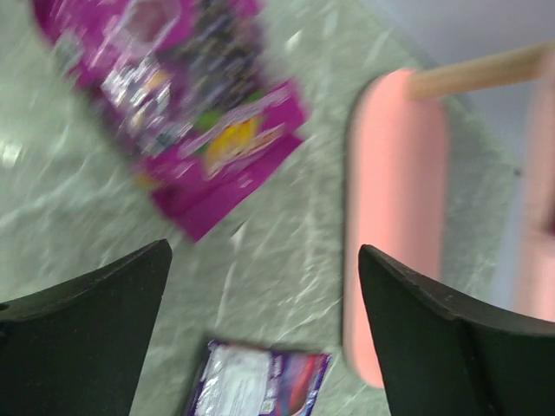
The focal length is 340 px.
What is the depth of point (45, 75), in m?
0.216
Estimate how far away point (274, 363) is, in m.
0.326
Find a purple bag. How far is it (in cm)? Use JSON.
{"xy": [170, 69], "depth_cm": 19.5}
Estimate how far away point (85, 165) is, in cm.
23.4
